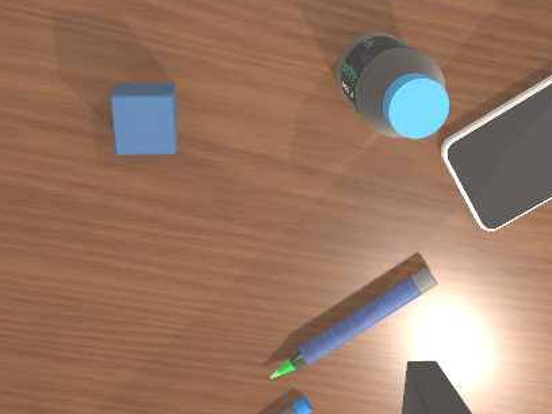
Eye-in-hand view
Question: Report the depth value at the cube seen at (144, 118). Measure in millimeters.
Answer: Approximately 382 millimeters.

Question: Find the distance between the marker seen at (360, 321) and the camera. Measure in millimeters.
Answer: 474 millimeters or so.

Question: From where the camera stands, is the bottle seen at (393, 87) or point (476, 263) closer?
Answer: the bottle seen at (393, 87)

